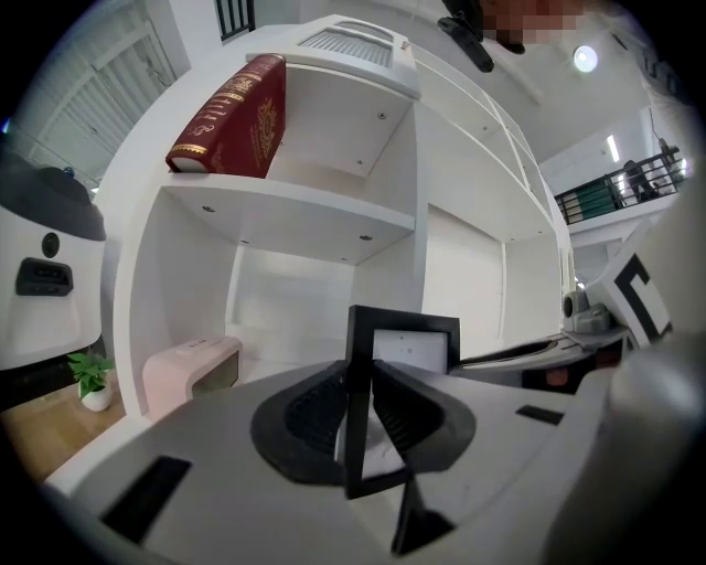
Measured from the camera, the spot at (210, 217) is 16.3 cm away.
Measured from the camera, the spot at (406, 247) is 16.7 cm away.
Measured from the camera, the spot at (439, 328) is 13.9 cm away.
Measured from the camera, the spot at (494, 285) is 58.9 cm away.
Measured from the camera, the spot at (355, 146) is 29.6 cm away.
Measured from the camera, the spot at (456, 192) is 40.0 cm away.
